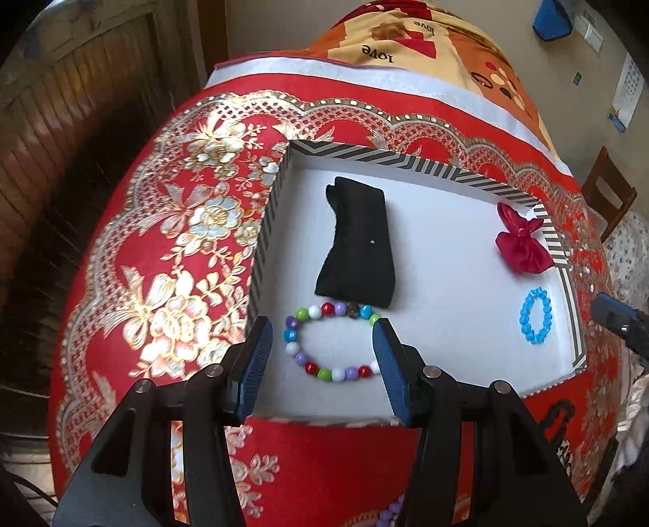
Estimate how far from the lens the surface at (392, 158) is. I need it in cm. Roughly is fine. The camera is 23 cm from the surface at (392, 158).
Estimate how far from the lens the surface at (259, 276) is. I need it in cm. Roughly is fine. The camera is 16 cm from the surface at (259, 276).
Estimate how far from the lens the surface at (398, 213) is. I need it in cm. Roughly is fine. The camera is 23 cm from the surface at (398, 213).
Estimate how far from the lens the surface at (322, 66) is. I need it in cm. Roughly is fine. The camera is 28 cm from the surface at (322, 66).
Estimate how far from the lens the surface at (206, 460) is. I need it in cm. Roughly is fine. The camera is 4 cm from the surface at (206, 460).
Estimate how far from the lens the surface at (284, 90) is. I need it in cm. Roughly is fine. The camera is 27 cm from the surface at (284, 90).
